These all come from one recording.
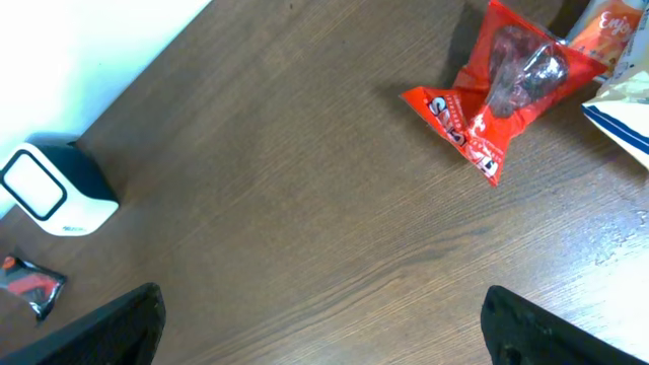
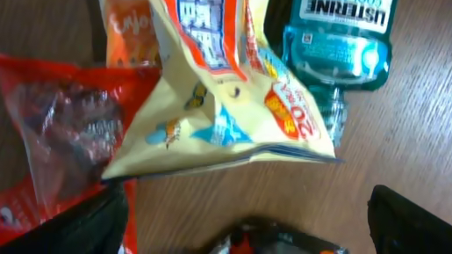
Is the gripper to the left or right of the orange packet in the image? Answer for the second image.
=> right
